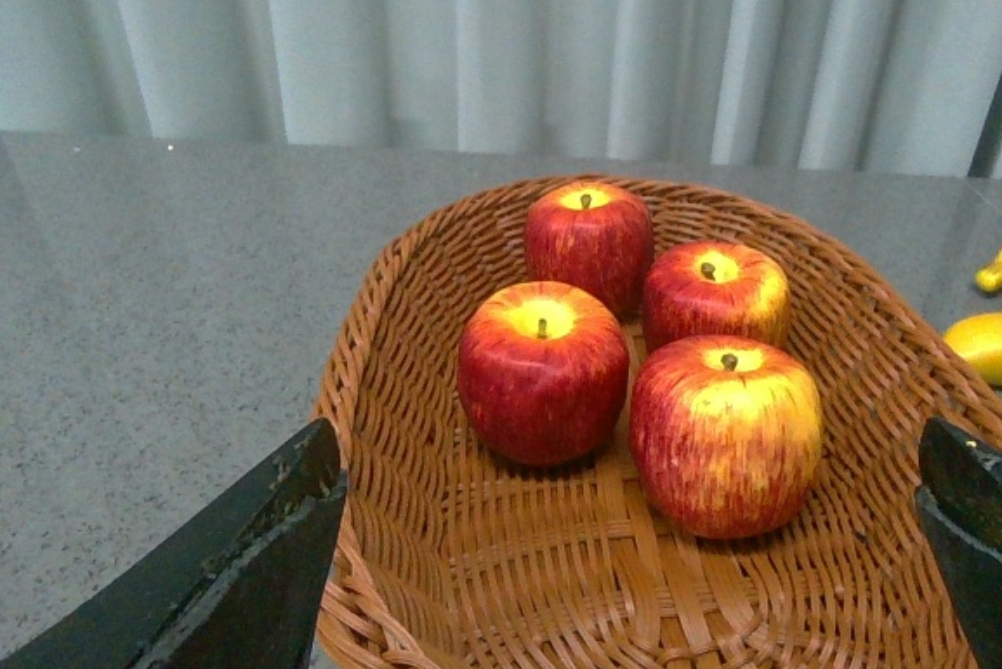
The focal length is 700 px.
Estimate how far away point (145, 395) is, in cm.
33.9
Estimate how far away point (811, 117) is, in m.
0.644
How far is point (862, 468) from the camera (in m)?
0.274
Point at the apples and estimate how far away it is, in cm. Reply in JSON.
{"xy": [726, 433], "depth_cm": 22.3}
